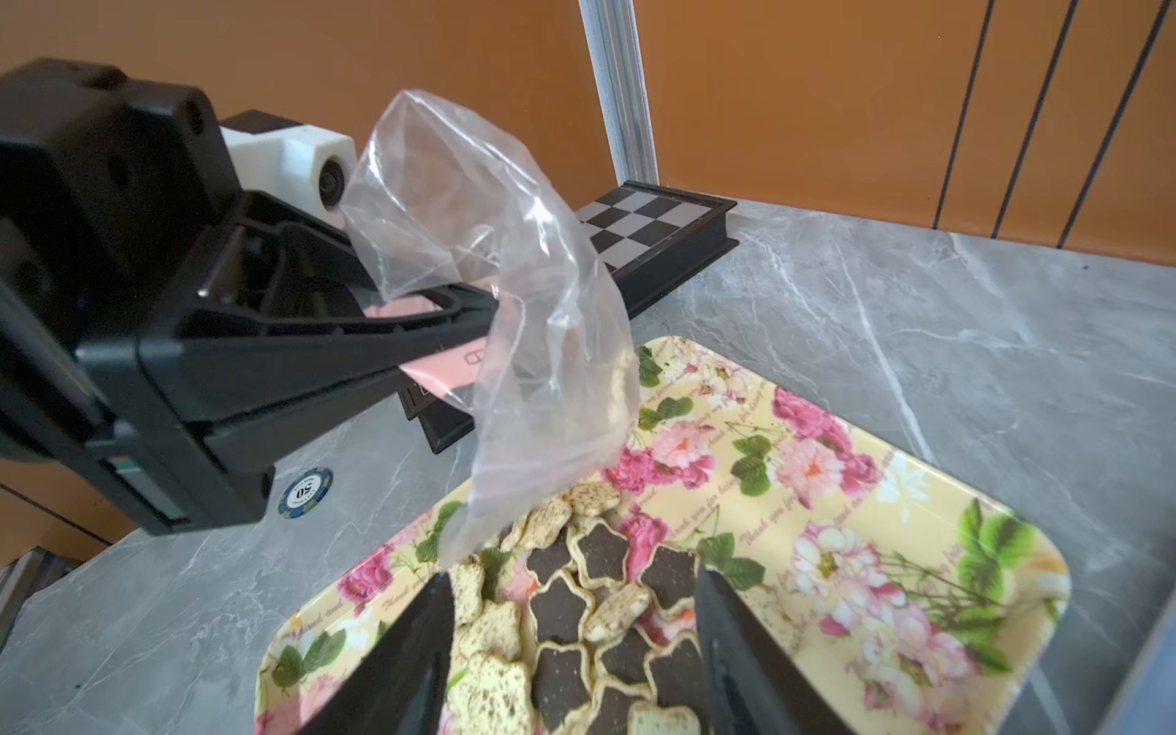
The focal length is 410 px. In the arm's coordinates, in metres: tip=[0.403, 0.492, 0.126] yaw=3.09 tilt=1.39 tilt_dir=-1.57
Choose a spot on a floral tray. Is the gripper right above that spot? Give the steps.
Floral tray: at (826, 478)
Going straight down, the gripper lands at: (641, 701)
Offset right in the image: about 0.097 m
Offset up in the image: about 0.084 m
Image right, in the arm's axes = (cos(yaw), sin(yaw)) = (cos(3.09), sin(3.09)) = (-0.999, 0.052)
Image up, in the arm's axes = (-sin(yaw), cos(yaw)) = (-0.052, -0.999)
Move = offset right * image right + offset up * image up = 0.097 * (-0.999, 0.052) + 0.084 * (-0.052, -0.999) = (-0.101, -0.079) m
New position = tip + move = (0.403, 0.492) + (-0.101, -0.079) = (0.302, 0.413) m
Length of the move = sqrt((-0.101)^2 + (-0.079)^2) = 0.128 m
Lined up (within 0.02 m)? 0.128 >= 0.02, so no
